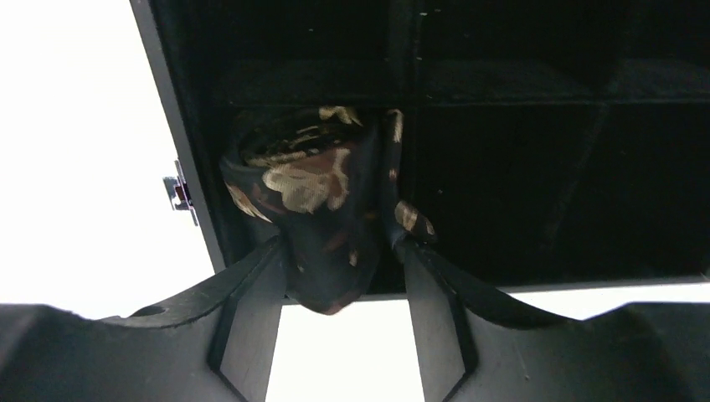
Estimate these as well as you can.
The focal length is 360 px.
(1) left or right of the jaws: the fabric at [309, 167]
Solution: Easy: left.
